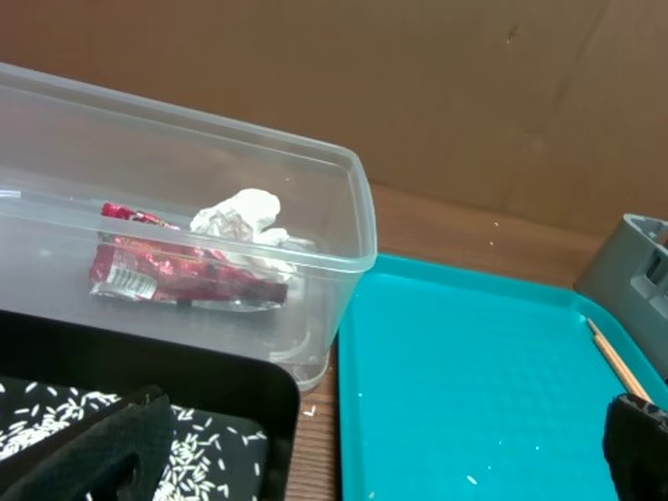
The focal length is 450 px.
(1) How far should I advance the hand so its fingertips are level with the teal plastic tray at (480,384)?
(A) 20 centimeters
(B) 5 centimeters
(C) 10 centimeters
(D) 43 centimeters
Solution: (A) 20 centimeters
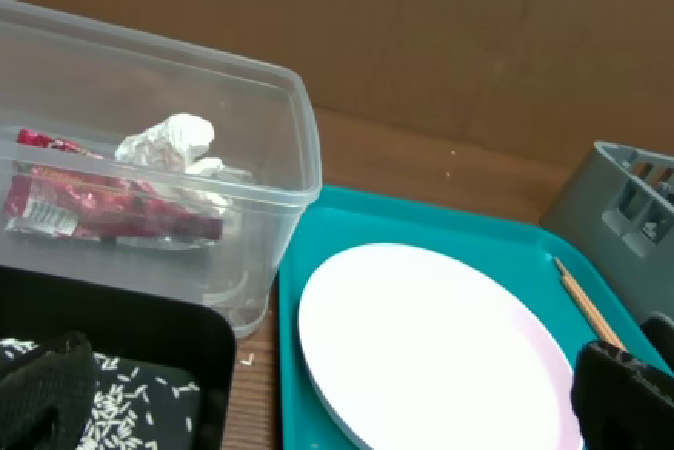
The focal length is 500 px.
(2) How far should I advance the hand so its fingertips are level with the teal plastic tray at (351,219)?
(A) 118 centimeters
(B) 31 centimeters
(C) 60 centimeters
Solution: (B) 31 centimeters
